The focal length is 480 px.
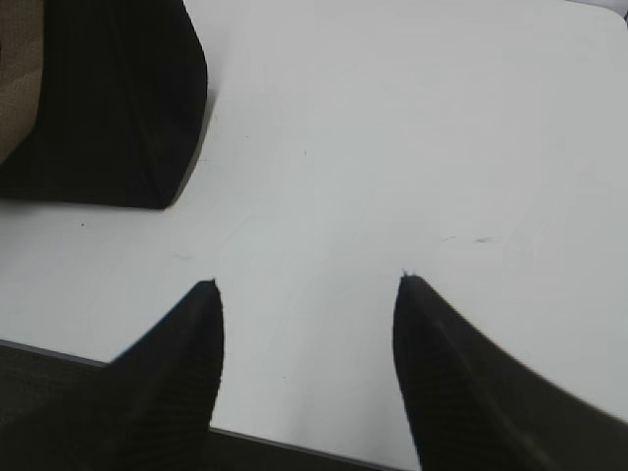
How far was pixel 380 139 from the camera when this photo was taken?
0.462 m

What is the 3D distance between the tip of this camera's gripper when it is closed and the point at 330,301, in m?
0.248

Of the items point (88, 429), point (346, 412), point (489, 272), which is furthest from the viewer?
point (489, 272)

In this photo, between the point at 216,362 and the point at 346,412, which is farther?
the point at 346,412

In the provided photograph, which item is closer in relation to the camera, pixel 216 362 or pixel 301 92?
pixel 216 362

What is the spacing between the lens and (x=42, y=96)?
33.4 cm

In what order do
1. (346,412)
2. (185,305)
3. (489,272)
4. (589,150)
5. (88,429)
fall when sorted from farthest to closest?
(589,150) → (489,272) → (346,412) → (185,305) → (88,429)

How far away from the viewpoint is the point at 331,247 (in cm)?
39.3

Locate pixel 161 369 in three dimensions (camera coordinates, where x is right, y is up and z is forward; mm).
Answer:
(-25, -25, 79)

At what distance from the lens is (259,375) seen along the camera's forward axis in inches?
13.16

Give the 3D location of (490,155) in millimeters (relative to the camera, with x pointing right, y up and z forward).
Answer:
(163, 58, 454)

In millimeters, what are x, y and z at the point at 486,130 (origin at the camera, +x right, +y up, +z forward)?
(166, 84, 472)

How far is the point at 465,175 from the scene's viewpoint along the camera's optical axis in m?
0.439

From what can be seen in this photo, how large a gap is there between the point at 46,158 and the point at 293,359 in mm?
239

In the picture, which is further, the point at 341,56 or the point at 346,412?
the point at 341,56

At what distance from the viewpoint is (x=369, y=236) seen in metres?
0.400

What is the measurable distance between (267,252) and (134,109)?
14.5 cm

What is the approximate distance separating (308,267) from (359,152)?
0.431 ft

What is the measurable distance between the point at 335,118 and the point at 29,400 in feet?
1.115

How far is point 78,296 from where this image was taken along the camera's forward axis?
0.364 meters

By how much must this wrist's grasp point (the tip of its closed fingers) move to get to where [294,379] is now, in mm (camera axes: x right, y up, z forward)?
(-13, -86, 212)

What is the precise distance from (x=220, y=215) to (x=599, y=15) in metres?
0.517

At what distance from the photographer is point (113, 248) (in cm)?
38.8

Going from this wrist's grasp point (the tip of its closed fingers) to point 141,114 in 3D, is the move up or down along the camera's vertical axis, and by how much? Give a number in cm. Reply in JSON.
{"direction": "up", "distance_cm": 9.9}

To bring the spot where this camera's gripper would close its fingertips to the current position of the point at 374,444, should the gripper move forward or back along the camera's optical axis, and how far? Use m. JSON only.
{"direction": "forward", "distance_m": 0.190}

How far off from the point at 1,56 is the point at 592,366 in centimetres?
45.1

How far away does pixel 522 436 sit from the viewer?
0.061 meters
